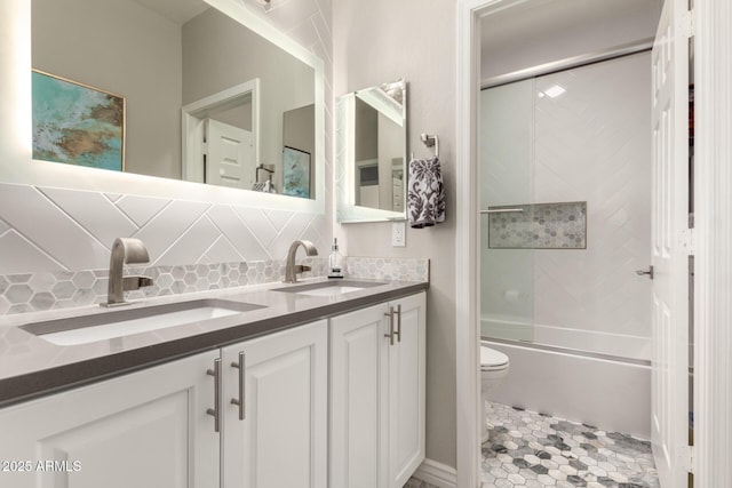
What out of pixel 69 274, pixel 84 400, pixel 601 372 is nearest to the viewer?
pixel 84 400

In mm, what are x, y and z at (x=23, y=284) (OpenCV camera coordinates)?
(-881, 103, 938)

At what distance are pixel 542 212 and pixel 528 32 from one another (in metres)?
1.35

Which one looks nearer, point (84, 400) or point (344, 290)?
point (84, 400)

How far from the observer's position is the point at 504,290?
2803 mm

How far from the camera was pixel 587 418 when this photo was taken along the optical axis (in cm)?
219

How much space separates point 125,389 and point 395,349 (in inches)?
38.6

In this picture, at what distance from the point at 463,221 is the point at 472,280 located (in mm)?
263

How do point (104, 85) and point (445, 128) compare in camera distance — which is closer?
point (104, 85)

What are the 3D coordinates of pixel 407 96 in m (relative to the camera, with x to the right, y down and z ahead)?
(0.20, -0.71, 1.76)

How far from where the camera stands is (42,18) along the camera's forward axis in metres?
1.01

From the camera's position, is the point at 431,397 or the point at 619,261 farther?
the point at 619,261

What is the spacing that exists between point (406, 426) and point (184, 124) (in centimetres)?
146

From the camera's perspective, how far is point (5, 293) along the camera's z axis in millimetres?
909

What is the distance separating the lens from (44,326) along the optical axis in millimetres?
843

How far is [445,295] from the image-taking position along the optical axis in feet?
5.41

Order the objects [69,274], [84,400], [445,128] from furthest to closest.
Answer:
[445,128], [69,274], [84,400]

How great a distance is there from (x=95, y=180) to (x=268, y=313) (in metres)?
0.69

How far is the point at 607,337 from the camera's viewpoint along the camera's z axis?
2.72 metres

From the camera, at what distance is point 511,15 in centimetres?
249

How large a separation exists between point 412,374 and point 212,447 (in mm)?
964

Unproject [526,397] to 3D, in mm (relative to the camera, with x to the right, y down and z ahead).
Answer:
(1052, 1003, 2389)

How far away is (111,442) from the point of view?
0.61 m
